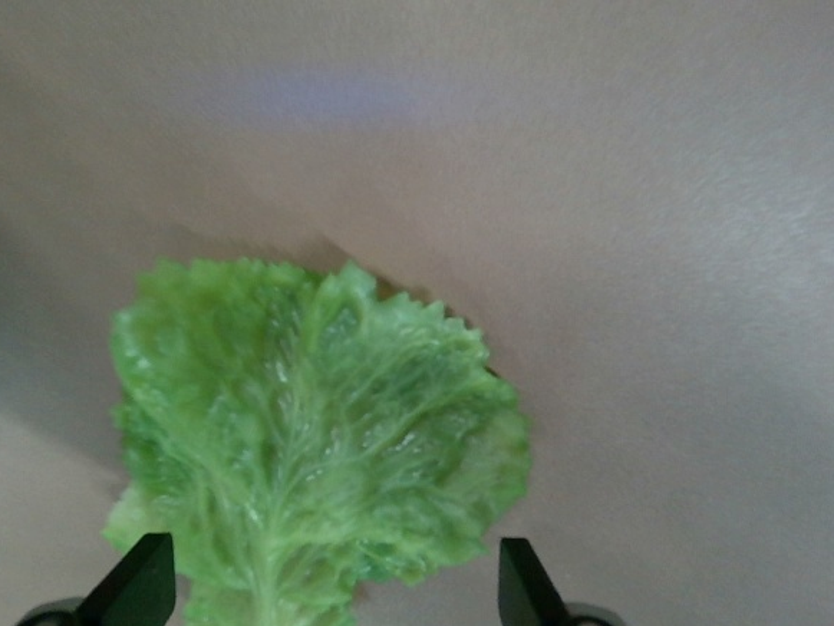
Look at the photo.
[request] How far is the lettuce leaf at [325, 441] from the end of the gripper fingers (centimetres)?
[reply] ~4.1 centimetres.
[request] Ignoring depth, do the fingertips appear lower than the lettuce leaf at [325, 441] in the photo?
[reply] Yes.
